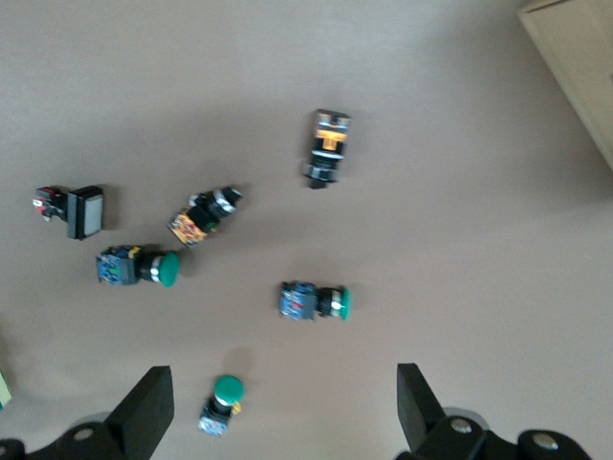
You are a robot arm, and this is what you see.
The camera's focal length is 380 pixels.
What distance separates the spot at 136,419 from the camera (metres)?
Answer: 0.118 metres
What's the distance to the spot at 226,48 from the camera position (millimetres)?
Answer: 359 millimetres
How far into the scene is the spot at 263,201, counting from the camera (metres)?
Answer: 0.413 metres
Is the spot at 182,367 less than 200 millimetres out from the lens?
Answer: No
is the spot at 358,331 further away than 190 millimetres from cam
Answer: Yes
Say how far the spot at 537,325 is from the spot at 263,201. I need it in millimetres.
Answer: 380 millimetres
